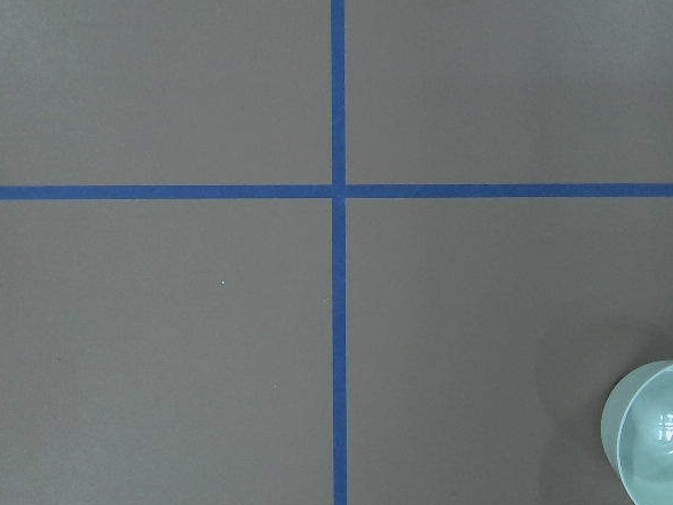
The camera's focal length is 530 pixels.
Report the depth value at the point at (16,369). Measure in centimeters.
39.1 centimeters
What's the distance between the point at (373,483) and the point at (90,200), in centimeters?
29.7 centimeters
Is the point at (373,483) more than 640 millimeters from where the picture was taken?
no
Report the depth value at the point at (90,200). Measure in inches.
15.4 inches
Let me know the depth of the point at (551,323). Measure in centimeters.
39.8 centimeters
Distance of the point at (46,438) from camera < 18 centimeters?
no
